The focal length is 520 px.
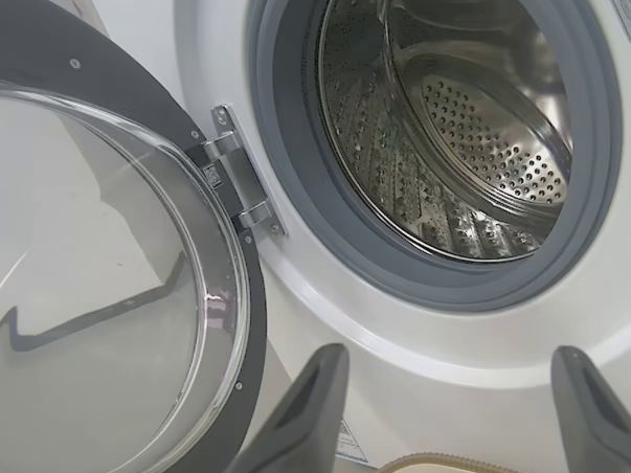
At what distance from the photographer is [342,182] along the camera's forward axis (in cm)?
54.7

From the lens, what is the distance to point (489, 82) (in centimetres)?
65.1

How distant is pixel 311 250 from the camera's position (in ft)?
1.802

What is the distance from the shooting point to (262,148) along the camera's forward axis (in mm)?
521

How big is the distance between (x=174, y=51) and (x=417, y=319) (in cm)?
33.0

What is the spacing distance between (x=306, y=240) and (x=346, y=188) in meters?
0.068

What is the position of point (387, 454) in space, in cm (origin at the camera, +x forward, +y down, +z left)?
(63.9, 28.1, -8.9)

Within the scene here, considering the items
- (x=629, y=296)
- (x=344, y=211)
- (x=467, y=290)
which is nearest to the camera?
(x=629, y=296)

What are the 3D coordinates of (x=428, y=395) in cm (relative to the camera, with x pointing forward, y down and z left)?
(51.8, 16.7, -11.5)

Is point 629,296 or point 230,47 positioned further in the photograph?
point 230,47

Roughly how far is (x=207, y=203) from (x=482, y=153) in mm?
388

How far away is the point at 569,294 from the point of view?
1.234 feet

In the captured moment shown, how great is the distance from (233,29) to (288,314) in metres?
0.301

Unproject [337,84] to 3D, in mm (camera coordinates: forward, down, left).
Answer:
(568, -160, -24)

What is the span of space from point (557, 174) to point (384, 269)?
0.308 m

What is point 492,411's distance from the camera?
0.472m

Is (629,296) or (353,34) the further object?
(353,34)

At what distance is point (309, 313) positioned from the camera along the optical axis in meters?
0.578

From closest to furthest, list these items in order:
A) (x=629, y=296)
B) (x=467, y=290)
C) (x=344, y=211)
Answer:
(x=629, y=296)
(x=467, y=290)
(x=344, y=211)

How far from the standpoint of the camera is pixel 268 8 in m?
0.434

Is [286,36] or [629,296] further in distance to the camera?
[286,36]

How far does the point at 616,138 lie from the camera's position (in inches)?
11.84

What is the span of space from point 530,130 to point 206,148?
0.402m
